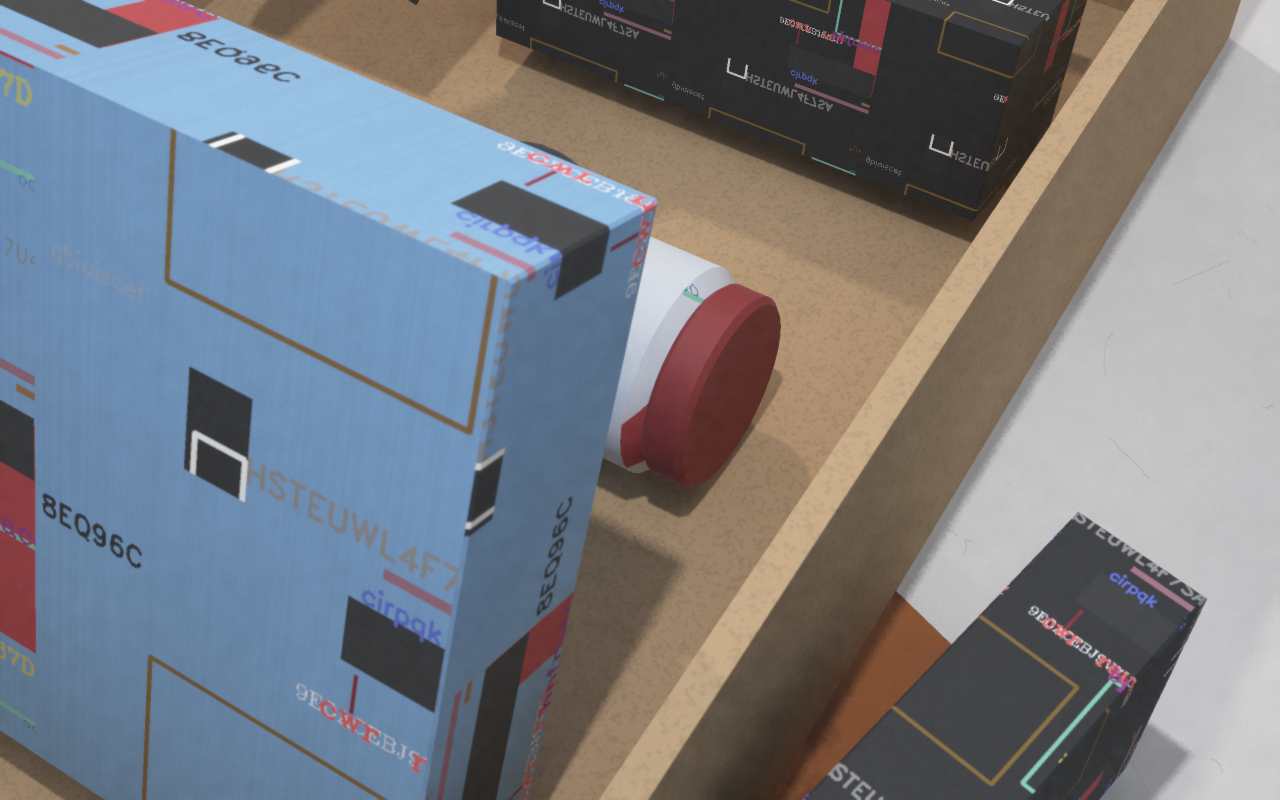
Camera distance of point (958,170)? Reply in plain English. Its depth is about 57.3 cm.
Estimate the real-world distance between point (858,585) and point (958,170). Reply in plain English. Estimated: 19.0 cm.
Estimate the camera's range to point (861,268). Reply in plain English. Estimated at 59.2 cm.
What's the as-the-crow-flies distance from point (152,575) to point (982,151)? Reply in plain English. Around 32.3 cm.
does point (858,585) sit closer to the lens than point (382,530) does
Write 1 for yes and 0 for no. 0
